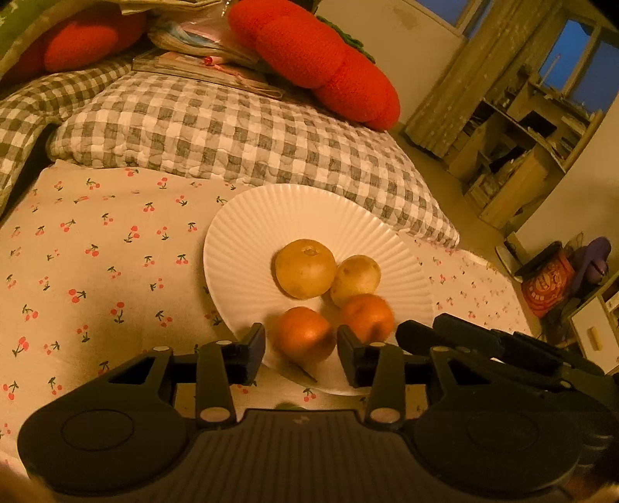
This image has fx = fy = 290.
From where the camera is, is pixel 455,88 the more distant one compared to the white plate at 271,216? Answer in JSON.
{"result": true}

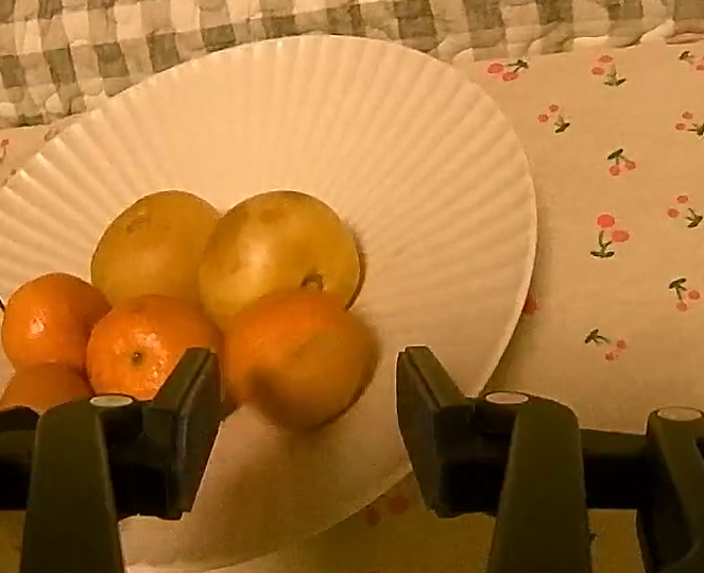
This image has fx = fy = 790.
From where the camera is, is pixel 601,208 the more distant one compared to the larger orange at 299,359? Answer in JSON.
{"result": true}

